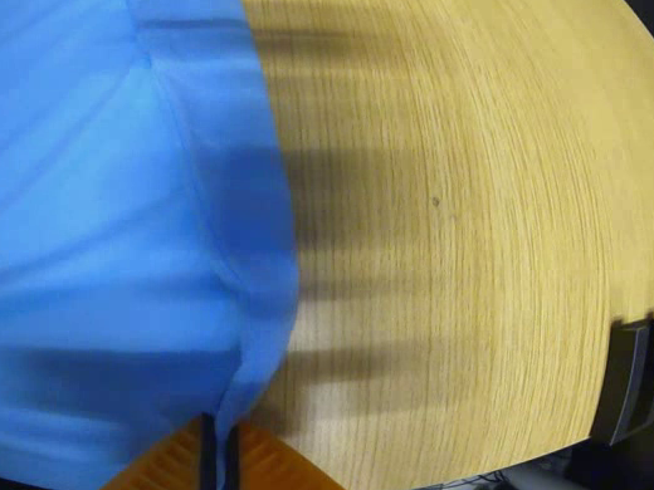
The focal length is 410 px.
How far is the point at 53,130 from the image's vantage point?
0.132 m

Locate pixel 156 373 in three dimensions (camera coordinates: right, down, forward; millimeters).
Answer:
(-59, 53, 128)

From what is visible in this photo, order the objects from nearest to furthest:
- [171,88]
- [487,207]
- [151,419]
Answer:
1. [151,419]
2. [171,88]
3. [487,207]

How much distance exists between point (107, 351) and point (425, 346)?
120mm

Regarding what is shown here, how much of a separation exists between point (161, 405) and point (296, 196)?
0.332ft

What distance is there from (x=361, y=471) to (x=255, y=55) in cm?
20.2

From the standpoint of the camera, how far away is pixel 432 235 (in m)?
0.158

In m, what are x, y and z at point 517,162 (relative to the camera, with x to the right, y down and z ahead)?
(0.093, -0.043, 0.175)

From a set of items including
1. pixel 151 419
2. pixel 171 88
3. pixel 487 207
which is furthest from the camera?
pixel 487 207

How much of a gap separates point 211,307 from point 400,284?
0.233 ft

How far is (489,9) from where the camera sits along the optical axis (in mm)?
201

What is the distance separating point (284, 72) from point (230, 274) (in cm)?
10.1

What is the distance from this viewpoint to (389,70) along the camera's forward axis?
0.170 metres

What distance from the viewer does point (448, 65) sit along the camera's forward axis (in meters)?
0.178

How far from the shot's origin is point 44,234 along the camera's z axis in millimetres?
125

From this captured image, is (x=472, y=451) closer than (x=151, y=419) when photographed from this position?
No

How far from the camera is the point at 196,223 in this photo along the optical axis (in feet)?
0.456

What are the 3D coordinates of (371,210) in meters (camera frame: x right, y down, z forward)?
(0.018, -0.015, 0.155)

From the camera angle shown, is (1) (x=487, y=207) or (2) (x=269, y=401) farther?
(1) (x=487, y=207)

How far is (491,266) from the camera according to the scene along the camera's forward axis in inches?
6.37

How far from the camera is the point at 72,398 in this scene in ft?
0.388

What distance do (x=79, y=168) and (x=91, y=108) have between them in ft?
0.105

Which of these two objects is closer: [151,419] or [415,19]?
[151,419]
